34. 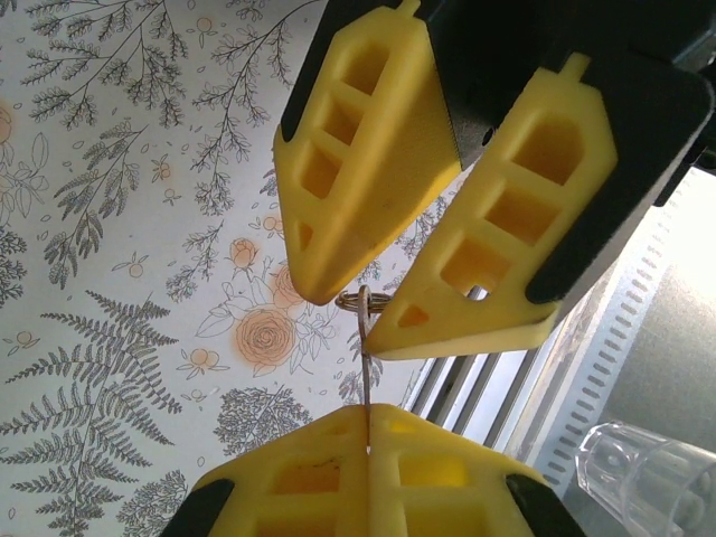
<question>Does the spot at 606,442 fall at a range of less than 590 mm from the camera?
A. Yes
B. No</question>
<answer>A. Yes</answer>
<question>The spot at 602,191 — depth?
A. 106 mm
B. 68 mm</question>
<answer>B. 68 mm</answer>
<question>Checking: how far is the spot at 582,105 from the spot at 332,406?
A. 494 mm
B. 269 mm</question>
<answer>B. 269 mm</answer>
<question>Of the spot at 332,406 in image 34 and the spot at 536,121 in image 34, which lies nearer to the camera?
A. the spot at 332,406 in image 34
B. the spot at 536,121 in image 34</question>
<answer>B. the spot at 536,121 in image 34</answer>
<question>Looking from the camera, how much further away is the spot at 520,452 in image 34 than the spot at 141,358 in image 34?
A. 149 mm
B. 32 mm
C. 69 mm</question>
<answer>C. 69 mm</answer>
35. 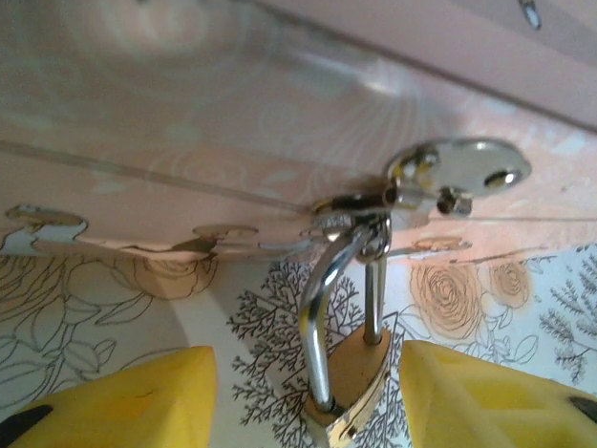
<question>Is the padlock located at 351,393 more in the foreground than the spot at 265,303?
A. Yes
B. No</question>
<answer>A. Yes</answer>
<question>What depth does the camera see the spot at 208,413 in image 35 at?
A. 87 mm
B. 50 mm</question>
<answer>A. 87 mm</answer>
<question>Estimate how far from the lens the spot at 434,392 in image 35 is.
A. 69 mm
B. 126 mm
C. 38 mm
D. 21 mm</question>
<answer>A. 69 mm</answer>
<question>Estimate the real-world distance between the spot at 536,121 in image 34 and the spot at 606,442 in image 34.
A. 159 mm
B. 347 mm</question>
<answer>B. 347 mm</answer>
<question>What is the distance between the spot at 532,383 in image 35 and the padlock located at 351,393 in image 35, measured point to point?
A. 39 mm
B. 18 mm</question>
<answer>A. 39 mm</answer>
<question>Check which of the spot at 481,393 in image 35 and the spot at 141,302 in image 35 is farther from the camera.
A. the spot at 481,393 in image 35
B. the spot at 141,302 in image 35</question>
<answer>B. the spot at 141,302 in image 35</answer>
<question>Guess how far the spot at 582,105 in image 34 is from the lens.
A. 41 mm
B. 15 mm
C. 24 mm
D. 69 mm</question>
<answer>D. 69 mm</answer>
